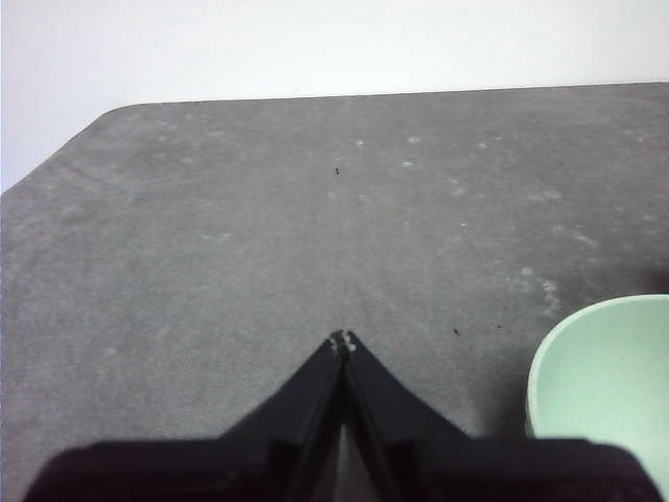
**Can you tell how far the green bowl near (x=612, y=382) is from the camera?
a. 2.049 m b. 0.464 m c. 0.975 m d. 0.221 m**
d

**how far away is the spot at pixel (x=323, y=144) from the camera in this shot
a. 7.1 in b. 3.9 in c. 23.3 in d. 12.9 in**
c

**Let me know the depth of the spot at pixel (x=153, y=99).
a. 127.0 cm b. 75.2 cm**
b

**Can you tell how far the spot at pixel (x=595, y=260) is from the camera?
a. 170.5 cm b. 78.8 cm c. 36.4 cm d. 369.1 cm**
c

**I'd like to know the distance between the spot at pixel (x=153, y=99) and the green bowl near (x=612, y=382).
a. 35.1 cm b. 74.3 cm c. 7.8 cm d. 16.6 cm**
b

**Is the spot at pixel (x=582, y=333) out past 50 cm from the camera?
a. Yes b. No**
b

